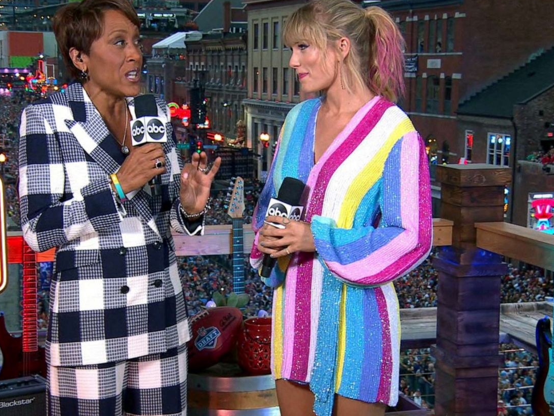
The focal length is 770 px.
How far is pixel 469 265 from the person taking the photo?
254 centimetres

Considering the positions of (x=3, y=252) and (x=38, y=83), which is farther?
(x=38, y=83)

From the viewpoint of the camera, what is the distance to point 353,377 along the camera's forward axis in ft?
5.13

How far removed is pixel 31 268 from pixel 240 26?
103ft

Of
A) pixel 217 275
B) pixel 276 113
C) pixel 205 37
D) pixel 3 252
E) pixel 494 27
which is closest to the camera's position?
pixel 3 252

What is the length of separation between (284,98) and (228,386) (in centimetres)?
2495

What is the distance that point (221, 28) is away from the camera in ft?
120

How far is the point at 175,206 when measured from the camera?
180 centimetres

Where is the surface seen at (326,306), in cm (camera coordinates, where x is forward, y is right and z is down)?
(157, 10, 20)

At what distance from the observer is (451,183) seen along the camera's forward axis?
8.40ft

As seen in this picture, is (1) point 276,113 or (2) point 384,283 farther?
(1) point 276,113

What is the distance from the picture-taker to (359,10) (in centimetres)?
156

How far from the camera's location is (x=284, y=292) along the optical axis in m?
1.65

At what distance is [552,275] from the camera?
17.7 m

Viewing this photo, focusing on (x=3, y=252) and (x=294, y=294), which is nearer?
(x=294, y=294)

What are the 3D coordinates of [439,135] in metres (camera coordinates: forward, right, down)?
(21.78, 4.52, -2.03)

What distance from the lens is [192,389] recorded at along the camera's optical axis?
2166 mm

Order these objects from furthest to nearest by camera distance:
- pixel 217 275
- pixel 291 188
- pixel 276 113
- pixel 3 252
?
1. pixel 276 113
2. pixel 217 275
3. pixel 3 252
4. pixel 291 188

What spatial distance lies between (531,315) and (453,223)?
133 centimetres

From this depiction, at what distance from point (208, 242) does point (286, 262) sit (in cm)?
83

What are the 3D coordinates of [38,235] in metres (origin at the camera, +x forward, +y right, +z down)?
(1.57, -0.49, 0.06)

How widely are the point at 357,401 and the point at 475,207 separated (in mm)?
1153

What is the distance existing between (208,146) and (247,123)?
1.78 metres
